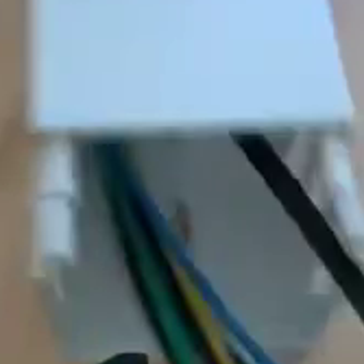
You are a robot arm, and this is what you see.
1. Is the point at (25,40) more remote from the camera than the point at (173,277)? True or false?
true
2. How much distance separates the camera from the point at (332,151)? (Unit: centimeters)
11.1cm
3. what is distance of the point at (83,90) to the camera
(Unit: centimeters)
11.1cm
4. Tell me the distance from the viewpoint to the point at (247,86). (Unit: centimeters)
11.2cm
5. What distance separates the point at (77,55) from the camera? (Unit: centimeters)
11.5cm
